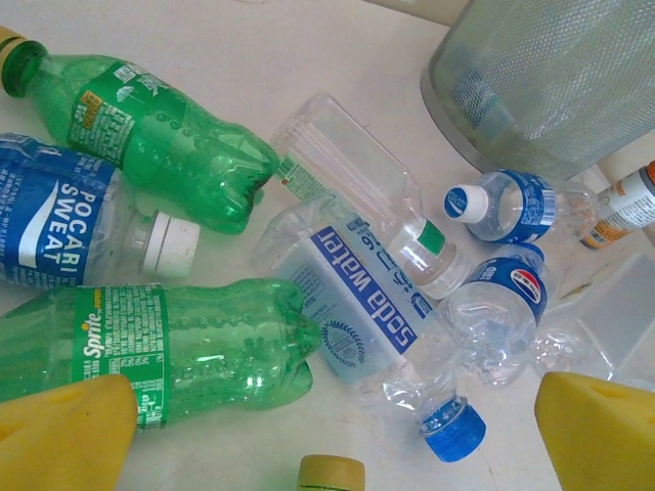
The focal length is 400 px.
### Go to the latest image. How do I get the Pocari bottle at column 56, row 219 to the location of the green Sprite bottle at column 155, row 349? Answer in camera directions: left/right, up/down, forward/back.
Right by 43 millimeters, down by 48 millimeters, back by 10 millimeters.

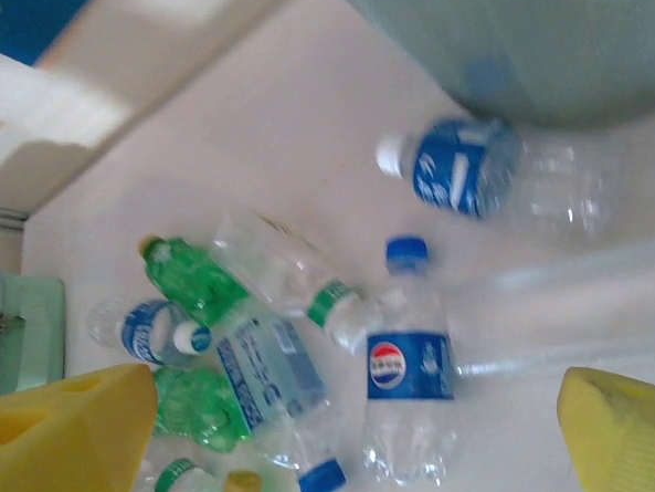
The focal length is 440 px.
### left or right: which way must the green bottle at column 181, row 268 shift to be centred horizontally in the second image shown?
Right.

